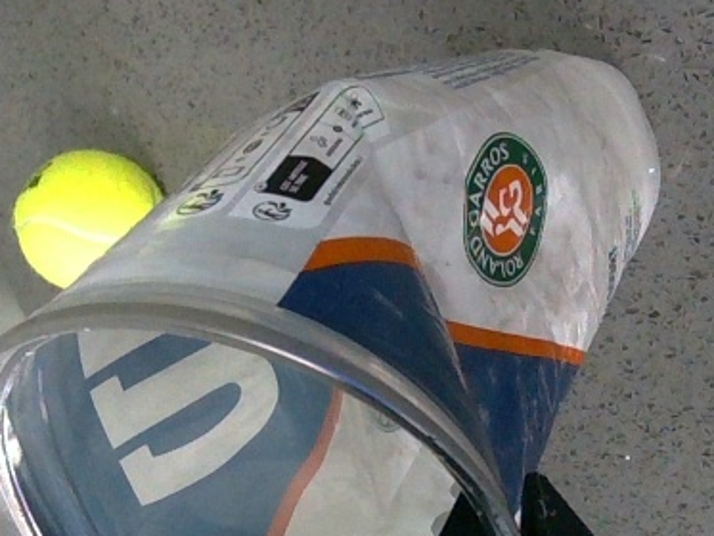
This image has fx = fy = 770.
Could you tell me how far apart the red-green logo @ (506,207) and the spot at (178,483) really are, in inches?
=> 2.8 inches
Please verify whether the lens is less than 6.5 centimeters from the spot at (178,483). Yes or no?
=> No.
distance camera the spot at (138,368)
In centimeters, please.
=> I'd estimate 12.0 centimeters.
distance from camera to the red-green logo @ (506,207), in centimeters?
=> Looks like 13.5 centimeters.
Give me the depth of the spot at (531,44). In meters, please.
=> Estimated at 0.263 meters.
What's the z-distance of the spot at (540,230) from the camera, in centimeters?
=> Its depth is about 14.4 centimeters.
